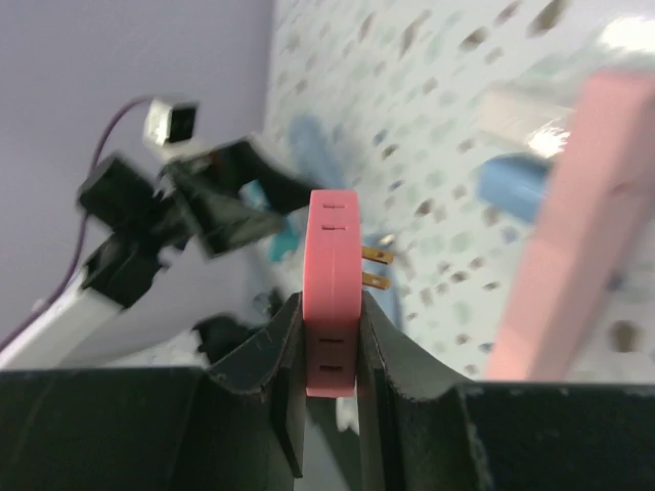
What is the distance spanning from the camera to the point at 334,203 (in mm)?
140

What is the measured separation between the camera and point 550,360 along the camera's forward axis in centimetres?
21.9

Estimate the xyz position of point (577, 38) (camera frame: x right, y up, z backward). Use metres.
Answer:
(0.132, 0.116, -0.216)

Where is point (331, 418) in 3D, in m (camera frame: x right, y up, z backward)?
(-0.007, -0.238, -0.571)

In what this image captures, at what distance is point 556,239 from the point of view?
18.5 cm

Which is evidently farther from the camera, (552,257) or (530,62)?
(530,62)

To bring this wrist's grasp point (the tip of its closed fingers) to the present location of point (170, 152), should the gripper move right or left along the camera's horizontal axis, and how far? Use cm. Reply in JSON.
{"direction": "left", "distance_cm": 16.6}

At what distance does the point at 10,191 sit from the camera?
2.039 ft

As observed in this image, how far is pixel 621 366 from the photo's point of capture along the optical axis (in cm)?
21.7

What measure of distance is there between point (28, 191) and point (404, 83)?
24.42 inches

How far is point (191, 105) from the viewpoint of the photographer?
40.5cm

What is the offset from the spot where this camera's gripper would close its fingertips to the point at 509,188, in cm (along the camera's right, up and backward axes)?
(9.3, 5.1, -6.1)

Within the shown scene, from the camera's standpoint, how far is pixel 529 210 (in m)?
0.20

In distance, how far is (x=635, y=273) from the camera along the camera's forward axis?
0.20 metres

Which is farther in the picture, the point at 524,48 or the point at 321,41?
the point at 321,41

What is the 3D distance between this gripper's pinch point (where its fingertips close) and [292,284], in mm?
522

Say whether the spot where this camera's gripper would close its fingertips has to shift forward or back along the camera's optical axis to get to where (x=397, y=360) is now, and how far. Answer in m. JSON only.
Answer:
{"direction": "back", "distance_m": 0.066}

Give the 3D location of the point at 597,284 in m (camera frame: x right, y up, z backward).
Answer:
(0.135, -0.017, -0.206)

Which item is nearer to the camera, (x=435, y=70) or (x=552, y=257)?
(x=552, y=257)

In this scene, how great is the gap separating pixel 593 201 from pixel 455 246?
15.3 centimetres

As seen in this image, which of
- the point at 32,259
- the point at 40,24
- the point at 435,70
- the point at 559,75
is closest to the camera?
the point at 559,75

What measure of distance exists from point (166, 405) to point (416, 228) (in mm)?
336

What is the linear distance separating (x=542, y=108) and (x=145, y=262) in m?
0.41

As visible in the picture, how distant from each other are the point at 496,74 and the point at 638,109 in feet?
0.45

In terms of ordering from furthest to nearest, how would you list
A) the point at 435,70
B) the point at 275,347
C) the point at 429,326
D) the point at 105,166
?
1. the point at 105,166
2. the point at 429,326
3. the point at 435,70
4. the point at 275,347

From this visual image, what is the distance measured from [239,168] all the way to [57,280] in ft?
1.69

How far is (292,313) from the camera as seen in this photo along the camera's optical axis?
118 millimetres
